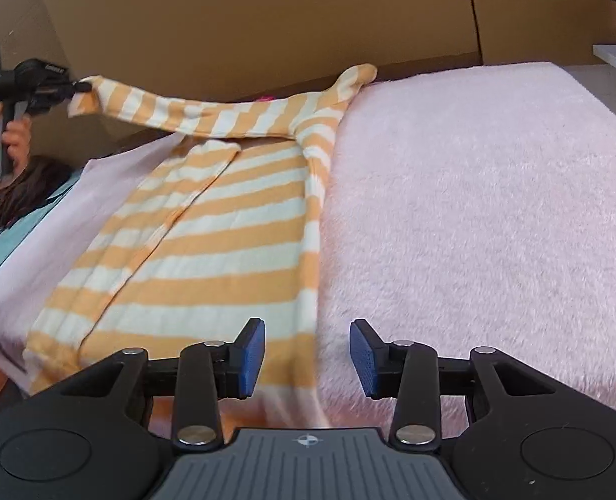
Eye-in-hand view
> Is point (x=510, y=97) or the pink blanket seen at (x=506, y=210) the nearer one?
pink blanket seen at (x=506, y=210)
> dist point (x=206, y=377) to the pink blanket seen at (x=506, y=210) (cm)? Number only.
19.4
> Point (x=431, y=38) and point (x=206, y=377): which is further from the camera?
point (x=431, y=38)
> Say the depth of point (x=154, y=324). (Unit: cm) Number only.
22.9
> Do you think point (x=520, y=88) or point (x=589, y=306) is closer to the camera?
point (x=589, y=306)
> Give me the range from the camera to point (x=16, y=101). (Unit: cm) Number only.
31.0
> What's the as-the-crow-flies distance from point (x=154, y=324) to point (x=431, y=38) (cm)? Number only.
46.1
